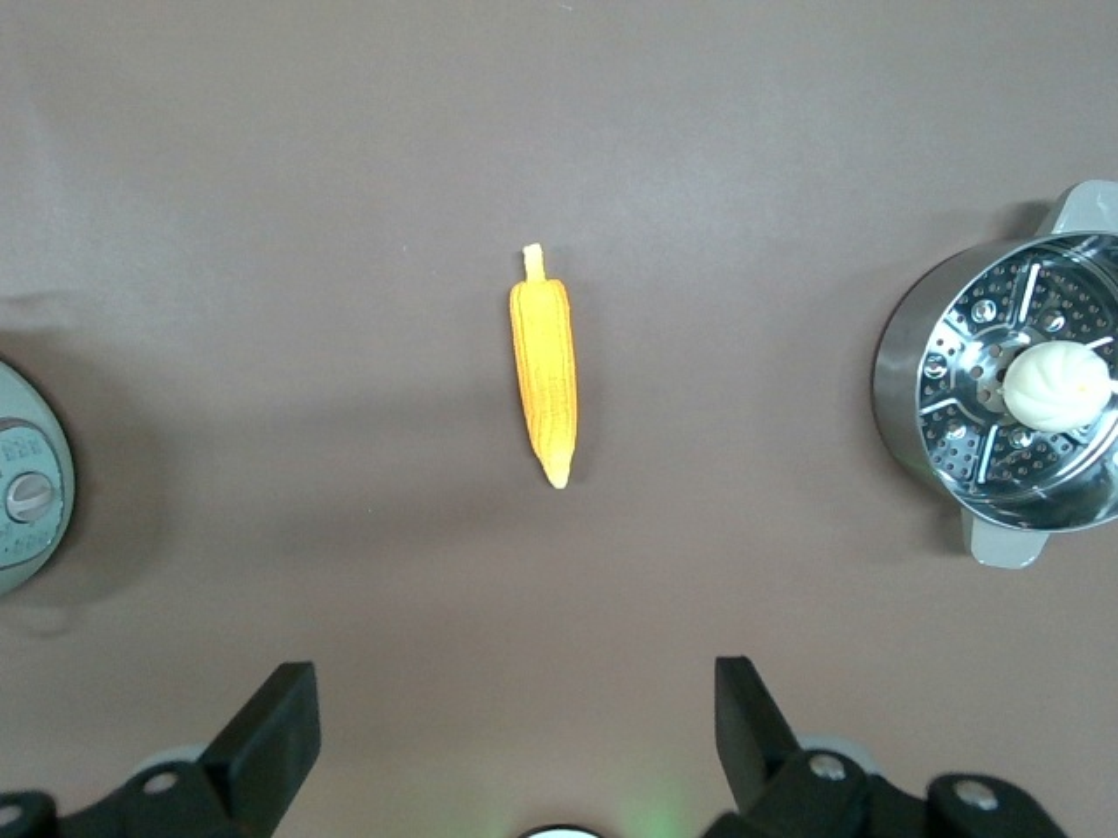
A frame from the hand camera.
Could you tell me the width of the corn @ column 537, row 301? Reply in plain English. Measured across, the corn @ column 537, row 301 comes to 46 mm.
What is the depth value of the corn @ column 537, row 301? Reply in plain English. The distance from the camera to the corn @ column 537, row 301 is 549 mm.
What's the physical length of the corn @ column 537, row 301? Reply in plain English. The actual length of the corn @ column 537, row 301 is close to 207 mm.
